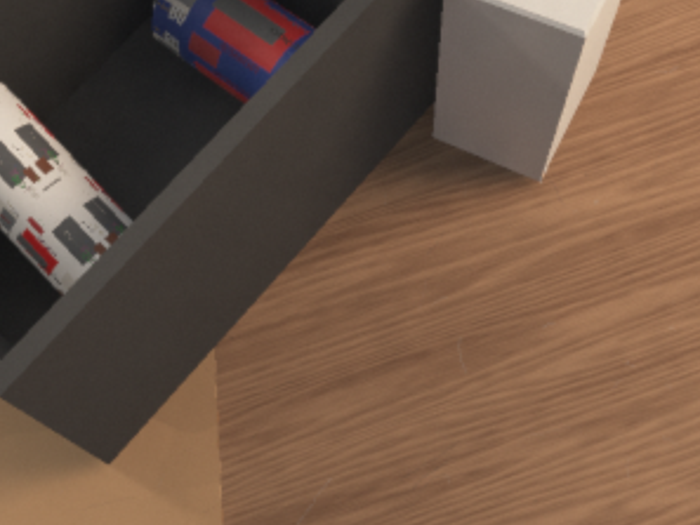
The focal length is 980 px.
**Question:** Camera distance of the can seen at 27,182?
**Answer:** ~481 mm

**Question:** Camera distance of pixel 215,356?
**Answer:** ~569 mm

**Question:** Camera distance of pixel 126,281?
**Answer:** ~417 mm

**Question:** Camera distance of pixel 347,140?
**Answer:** ~534 mm

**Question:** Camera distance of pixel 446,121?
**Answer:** ~584 mm

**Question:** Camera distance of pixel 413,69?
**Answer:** ~549 mm

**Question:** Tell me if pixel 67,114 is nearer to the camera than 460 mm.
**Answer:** no

